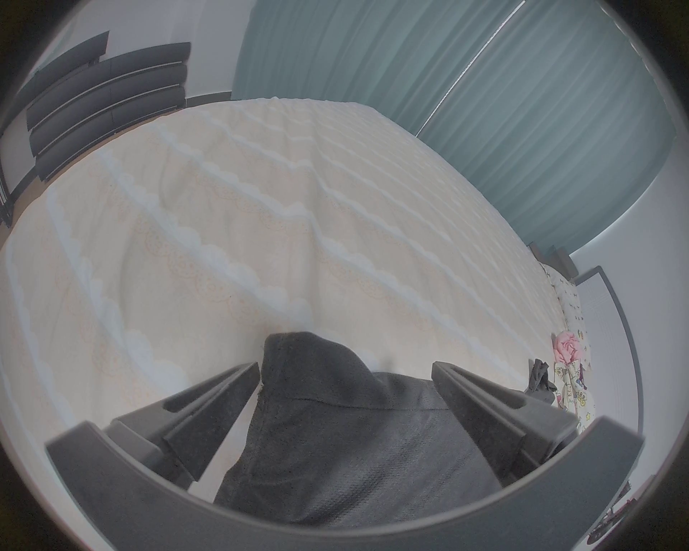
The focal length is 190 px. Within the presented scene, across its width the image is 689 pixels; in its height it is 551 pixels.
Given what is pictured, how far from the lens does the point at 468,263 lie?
273 mm

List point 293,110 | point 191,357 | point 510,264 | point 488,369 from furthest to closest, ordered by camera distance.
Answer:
point 510,264 > point 293,110 > point 488,369 > point 191,357

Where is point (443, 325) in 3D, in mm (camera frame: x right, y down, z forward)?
(103, 52, 176)

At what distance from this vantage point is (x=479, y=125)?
813 mm

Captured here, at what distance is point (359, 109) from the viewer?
2.037 ft

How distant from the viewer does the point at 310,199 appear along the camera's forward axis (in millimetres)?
181

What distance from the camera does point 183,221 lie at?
11.7 centimetres

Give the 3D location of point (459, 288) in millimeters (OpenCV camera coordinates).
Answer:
(153, 17, 223)

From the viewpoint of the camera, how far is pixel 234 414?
0.208 feet

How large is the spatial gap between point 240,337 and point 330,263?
0.088 m

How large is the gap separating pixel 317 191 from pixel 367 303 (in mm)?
134

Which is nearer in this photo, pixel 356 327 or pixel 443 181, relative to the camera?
pixel 356 327

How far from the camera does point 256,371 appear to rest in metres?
0.087

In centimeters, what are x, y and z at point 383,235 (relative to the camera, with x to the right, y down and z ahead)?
(4.4, -4.5, 20.4)

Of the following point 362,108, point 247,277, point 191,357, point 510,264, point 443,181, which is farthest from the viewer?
point 362,108

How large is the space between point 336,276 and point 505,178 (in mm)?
1575

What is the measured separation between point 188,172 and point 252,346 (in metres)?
0.182

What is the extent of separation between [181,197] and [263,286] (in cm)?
11.7

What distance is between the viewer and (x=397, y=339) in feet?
0.472

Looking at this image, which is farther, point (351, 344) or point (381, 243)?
point (381, 243)

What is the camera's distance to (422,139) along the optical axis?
3.379 ft

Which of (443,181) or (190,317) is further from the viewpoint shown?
(443,181)

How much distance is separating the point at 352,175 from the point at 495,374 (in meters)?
0.332
